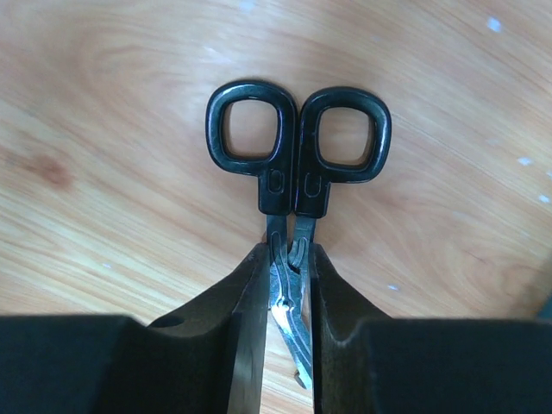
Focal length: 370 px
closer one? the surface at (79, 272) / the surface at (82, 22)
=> surface at (82, 22)
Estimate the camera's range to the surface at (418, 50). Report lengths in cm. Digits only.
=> 11.2
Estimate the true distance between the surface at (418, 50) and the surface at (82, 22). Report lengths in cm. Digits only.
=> 10.6
